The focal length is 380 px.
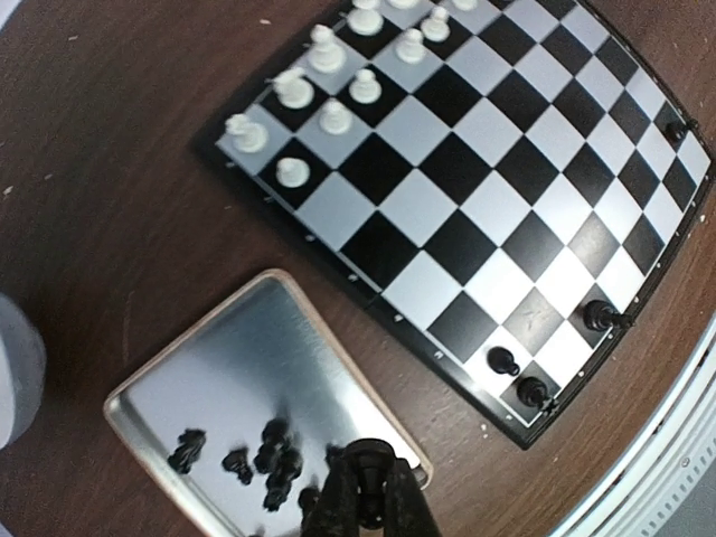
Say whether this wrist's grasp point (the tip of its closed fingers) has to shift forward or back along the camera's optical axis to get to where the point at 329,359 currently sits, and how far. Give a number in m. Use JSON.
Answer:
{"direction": "forward", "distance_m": 0.128}

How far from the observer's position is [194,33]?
0.207 meters

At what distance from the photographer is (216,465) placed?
22.5 cm

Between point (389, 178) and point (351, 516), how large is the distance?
169 mm

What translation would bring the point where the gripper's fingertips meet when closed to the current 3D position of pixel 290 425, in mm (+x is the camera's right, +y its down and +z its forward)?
(-50, 39, 130)

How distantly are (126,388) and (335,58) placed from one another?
9.95 inches

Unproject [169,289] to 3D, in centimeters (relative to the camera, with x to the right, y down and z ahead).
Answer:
(-12.7, 0.6, 21.8)

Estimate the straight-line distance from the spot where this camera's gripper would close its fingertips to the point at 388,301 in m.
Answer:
0.120

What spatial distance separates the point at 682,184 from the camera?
20.5cm

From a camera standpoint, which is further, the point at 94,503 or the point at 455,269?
the point at 94,503

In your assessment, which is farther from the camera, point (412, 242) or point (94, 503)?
point (94, 503)

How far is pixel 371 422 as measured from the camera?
22.5cm

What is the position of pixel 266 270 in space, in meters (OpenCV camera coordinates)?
(-0.060, -0.006, 0.218)

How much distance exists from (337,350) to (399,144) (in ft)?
0.397

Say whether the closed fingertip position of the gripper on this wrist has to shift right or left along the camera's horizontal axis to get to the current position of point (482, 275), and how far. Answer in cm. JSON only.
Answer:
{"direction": "right", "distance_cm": 6.3}

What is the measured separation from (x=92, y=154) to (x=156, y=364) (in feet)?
0.513

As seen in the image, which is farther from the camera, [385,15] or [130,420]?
[130,420]

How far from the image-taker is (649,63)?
215 millimetres

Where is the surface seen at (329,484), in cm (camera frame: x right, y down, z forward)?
(-0.9, 4.7, 7.7)

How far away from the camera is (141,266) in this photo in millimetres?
216

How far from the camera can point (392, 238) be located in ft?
0.666

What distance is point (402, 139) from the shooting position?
0.654 ft

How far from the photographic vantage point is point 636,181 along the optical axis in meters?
0.204

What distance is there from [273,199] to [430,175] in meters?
0.087

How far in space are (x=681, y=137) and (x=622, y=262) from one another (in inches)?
4.70
